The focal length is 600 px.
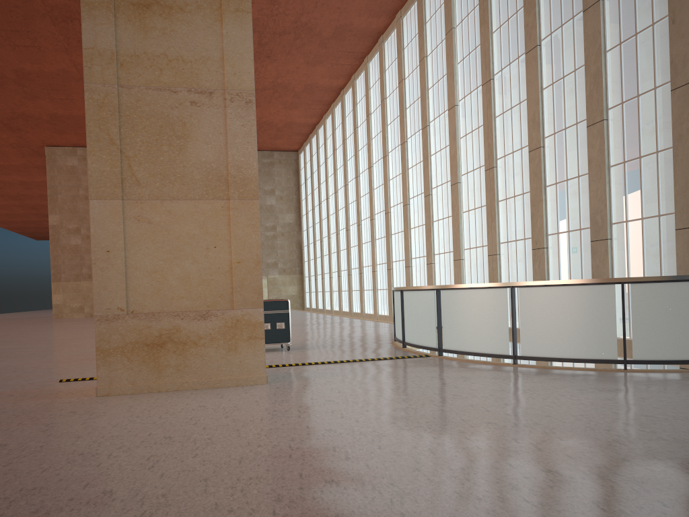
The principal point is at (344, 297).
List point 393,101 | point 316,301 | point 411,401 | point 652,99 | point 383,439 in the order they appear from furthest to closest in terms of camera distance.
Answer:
point 316,301
point 393,101
point 652,99
point 411,401
point 383,439

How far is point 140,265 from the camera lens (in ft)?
35.6

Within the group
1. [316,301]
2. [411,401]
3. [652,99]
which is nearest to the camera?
[411,401]

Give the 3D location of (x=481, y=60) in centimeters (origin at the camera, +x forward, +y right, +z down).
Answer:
(2451, 564, -977)

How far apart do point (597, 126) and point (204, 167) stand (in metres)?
12.4

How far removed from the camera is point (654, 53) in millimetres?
15646

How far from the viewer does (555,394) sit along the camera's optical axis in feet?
30.2

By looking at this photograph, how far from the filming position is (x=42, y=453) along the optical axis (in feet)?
22.3

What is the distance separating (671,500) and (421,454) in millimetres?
2338

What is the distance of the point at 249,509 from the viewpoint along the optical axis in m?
4.78

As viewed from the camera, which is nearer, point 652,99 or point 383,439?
point 383,439

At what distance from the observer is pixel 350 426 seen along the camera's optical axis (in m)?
7.56

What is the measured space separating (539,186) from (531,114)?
260 centimetres

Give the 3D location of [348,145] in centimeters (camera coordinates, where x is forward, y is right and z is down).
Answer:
(4591, 29, -1170)

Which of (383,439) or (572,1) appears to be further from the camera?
(572,1)

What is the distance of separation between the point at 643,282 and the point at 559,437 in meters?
5.78

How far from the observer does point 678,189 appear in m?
14.9

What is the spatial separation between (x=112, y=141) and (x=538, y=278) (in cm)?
1532

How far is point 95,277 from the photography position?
10643mm

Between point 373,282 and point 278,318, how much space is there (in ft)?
75.9

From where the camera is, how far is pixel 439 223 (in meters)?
29.7

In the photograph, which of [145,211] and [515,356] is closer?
[145,211]

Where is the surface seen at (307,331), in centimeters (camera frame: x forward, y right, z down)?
(2613, -164, 149)
